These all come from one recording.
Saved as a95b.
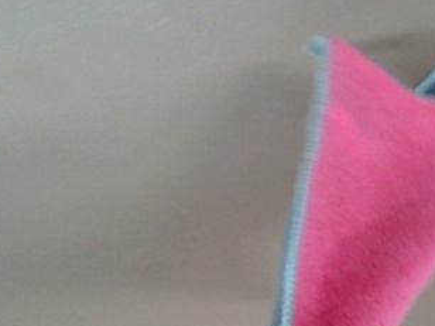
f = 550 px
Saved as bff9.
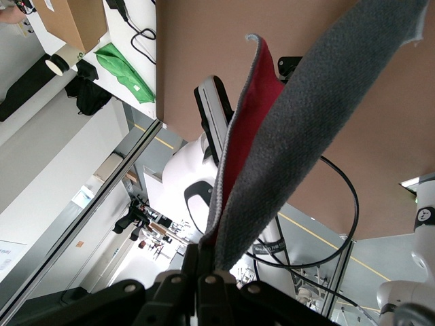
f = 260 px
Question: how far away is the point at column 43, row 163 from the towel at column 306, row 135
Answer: 257.0 centimeters

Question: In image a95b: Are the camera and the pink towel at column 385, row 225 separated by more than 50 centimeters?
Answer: no

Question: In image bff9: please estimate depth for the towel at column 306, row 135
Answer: 17.3 centimeters

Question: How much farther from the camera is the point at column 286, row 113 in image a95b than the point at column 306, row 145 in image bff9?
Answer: 21.8 centimeters

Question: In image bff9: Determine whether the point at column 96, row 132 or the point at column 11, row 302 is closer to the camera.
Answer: the point at column 11, row 302

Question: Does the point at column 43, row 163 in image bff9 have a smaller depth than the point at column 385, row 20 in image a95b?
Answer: no

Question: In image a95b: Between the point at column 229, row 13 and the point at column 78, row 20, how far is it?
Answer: 10.8 centimeters

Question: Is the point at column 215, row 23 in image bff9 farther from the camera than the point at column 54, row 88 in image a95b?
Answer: yes

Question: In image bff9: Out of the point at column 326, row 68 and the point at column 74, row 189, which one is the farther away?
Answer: the point at column 74, row 189

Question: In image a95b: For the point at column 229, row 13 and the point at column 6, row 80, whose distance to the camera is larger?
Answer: the point at column 6, row 80

